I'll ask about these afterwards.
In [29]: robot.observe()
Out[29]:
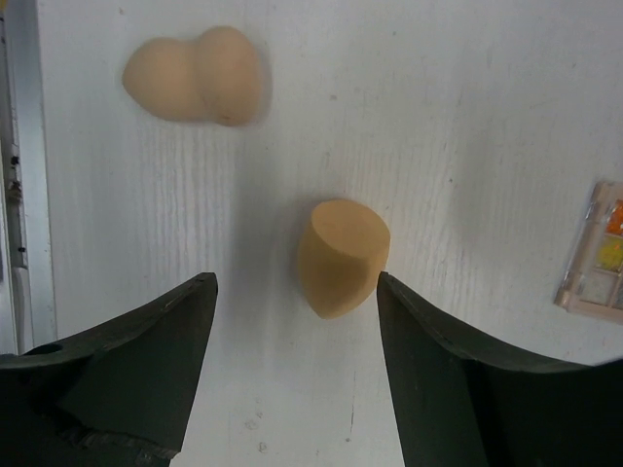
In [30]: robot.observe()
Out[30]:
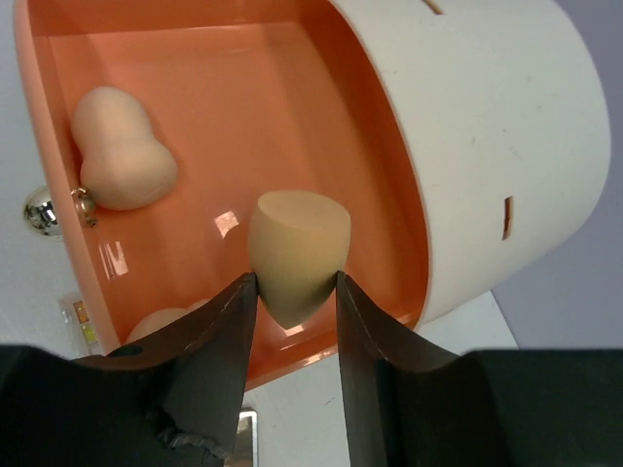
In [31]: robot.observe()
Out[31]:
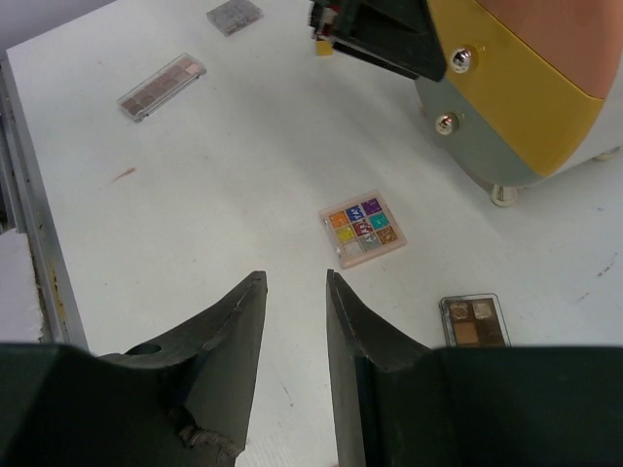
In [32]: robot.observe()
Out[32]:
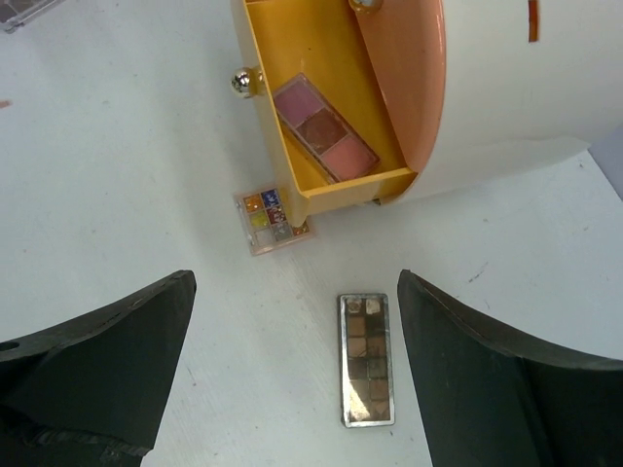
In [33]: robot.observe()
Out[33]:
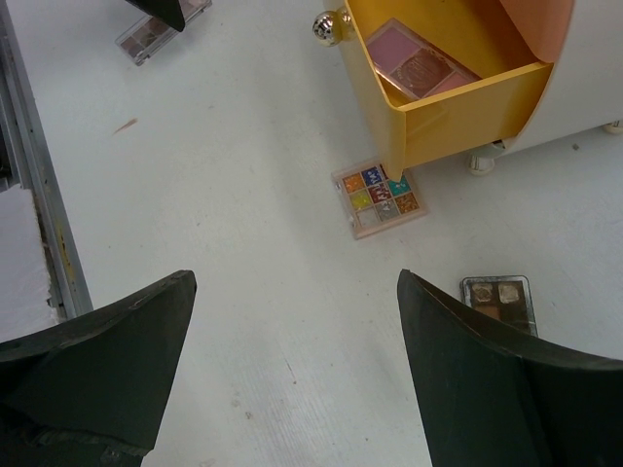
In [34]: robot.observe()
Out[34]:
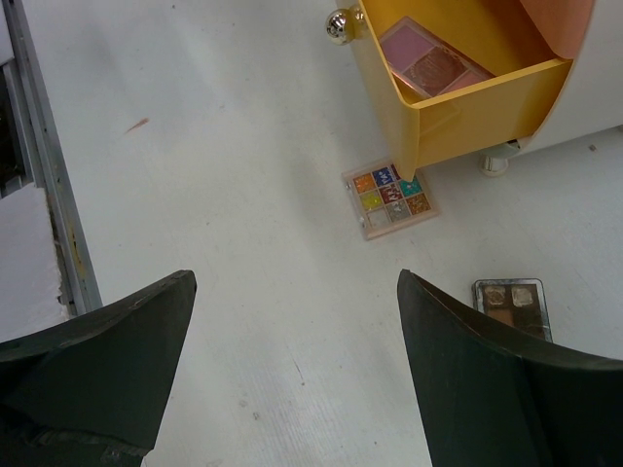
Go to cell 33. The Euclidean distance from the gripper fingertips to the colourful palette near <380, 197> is 9.0 inches.
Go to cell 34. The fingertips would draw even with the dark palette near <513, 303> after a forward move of 2.8 inches.
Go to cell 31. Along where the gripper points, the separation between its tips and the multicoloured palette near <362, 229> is 7.2 inches.
